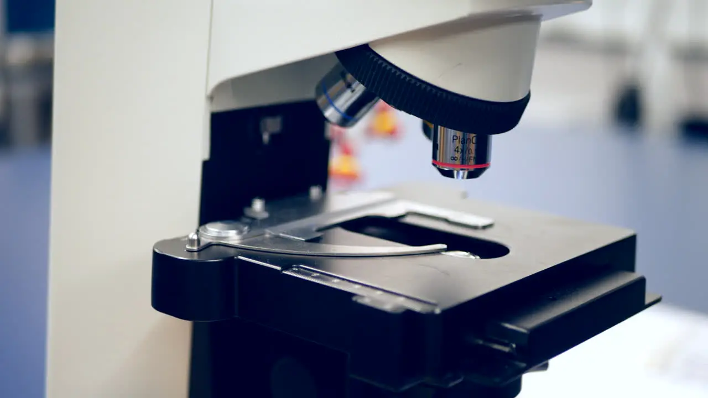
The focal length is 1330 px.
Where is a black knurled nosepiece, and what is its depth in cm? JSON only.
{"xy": [430, 95], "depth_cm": 51.5}
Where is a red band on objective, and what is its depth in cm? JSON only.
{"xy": [460, 165], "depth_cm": 54.4}
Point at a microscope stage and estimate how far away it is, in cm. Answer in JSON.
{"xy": [407, 283], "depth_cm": 51.4}
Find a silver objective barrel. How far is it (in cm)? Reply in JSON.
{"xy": [459, 152], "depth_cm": 54.3}
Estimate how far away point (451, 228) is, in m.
0.600
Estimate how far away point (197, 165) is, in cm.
57.6
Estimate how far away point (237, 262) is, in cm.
53.1
